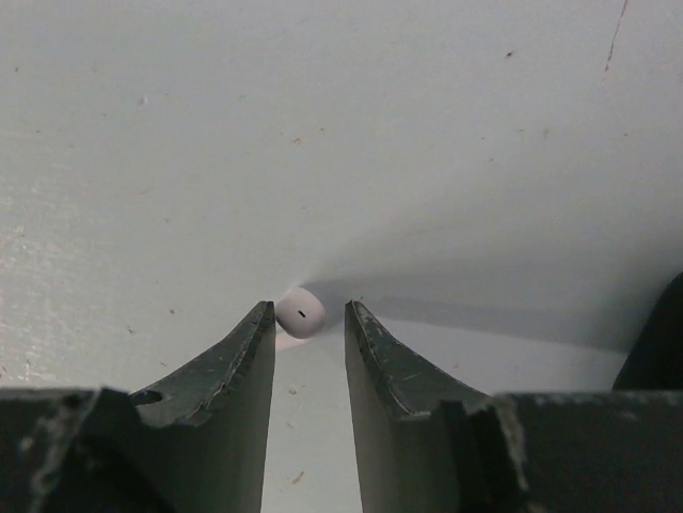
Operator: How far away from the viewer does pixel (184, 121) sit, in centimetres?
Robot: Approx. 14.7 cm.
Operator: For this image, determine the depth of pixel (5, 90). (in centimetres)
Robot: Approx. 15.2 cm.
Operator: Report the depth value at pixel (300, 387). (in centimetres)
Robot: Approx. 16.5 cm.
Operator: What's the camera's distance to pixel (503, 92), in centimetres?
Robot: Approx. 13.5 cm.
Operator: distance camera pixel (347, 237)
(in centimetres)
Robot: Approx. 15.0 cm.
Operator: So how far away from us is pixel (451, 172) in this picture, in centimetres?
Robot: Approx. 14.2 cm.
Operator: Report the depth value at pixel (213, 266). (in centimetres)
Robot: Approx. 15.8 cm.
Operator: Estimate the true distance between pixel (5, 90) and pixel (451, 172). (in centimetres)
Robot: Approx. 15.5 cm.
